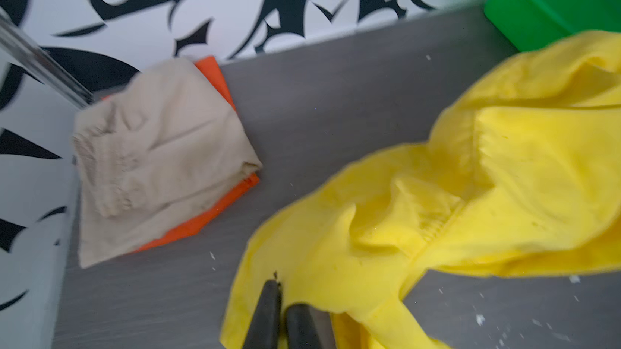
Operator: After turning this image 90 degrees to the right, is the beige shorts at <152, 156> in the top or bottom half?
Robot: top
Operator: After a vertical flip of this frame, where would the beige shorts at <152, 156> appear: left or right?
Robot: left
